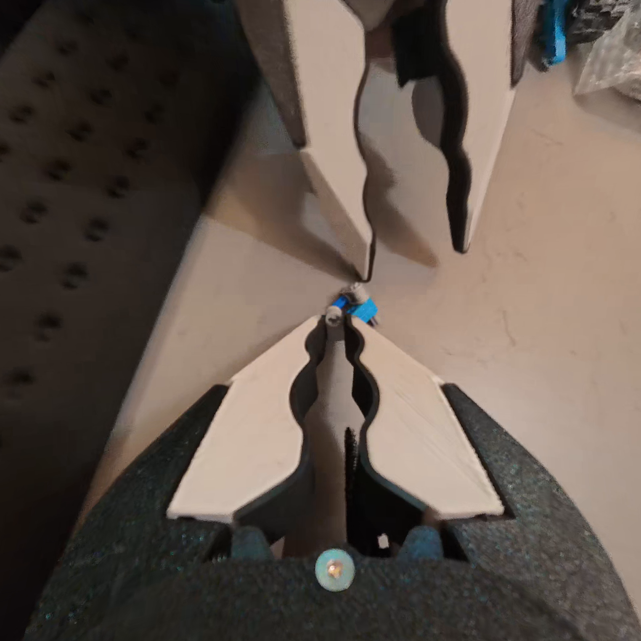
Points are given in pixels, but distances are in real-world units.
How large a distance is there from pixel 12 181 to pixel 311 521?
181mm

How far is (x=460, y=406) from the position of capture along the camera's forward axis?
83 mm

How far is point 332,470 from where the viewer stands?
14.0cm

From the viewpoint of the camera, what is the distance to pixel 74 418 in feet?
0.41

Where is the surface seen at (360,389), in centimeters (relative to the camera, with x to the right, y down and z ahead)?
(1.3, 2.2, 10.2)

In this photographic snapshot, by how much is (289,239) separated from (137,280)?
73 mm

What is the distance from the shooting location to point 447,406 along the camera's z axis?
0.275 feet

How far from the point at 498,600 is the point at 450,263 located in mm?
166

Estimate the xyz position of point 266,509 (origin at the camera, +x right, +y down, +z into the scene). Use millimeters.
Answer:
(-10, 37, 64)

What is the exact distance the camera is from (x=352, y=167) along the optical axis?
5.34 inches

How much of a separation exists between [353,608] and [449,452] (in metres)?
0.04

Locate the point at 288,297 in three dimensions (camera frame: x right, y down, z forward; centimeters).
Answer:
(-1.4, -1.0, 16.7)

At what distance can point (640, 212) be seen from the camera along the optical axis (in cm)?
21.6

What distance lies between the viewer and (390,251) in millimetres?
184

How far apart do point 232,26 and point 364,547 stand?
10.46 inches

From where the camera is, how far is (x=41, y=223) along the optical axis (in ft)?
0.47

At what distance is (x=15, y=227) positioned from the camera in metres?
0.14

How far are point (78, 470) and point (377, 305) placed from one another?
0.461 feet
